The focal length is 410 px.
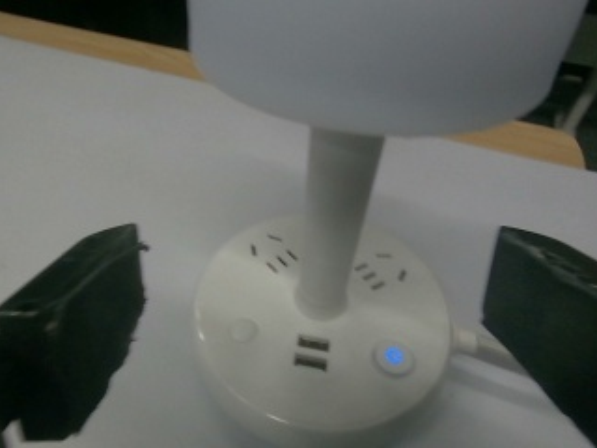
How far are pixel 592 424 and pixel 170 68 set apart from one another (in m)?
0.472

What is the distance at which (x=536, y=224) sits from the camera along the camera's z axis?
276 millimetres

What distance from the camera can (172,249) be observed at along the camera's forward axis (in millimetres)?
240

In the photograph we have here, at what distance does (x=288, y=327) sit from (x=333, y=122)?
116 millimetres

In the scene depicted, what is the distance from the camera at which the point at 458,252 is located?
0.837 ft

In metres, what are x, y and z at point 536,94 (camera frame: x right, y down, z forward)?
(0.049, -0.027, 0.087)

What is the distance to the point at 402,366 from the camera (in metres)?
0.166

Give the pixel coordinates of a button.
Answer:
(392, 357)

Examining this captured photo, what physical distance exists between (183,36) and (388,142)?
4.772 feet

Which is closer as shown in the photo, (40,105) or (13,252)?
(13,252)

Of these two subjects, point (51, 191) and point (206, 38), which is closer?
point (206, 38)

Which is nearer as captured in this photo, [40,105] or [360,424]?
[360,424]

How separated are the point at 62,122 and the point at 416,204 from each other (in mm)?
293

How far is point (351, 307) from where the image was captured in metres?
0.185

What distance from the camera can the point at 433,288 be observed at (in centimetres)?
19.7

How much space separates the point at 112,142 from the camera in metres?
0.312

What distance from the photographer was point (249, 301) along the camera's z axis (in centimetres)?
18.4

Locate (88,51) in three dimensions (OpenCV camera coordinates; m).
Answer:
(-0.250, -0.206, 0.464)
